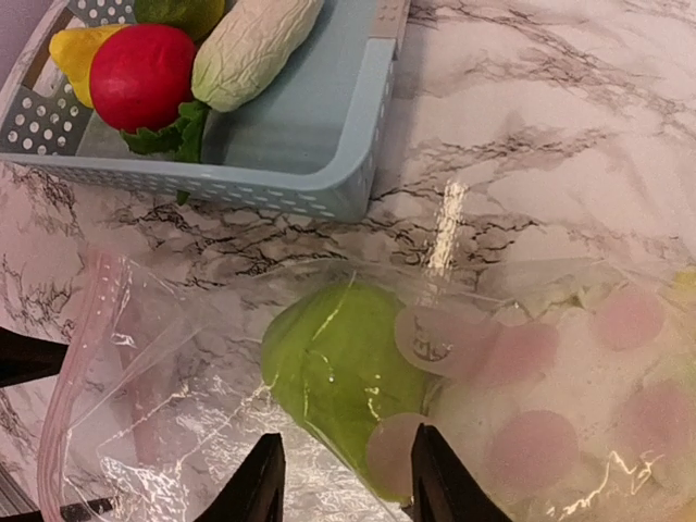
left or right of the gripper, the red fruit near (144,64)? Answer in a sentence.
I'd say left.
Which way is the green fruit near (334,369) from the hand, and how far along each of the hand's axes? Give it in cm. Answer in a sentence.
Head 0.4 cm to the left, 0.2 cm up and 2.9 cm forward.
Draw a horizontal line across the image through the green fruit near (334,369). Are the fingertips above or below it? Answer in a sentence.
The fingertips appear below the green fruit near (334,369) in the image.
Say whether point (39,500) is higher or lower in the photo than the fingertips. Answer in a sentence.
Point (39,500) is lower in the photo.
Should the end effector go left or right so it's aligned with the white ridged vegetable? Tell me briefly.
Looks like left.
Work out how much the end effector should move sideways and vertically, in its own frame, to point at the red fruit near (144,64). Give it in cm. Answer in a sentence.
The in-plane displacement from the gripper axis to the red fruit near (144,64) amounts to 11.7 cm to the left and 10.9 cm up.
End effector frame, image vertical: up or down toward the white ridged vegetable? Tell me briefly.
Up.
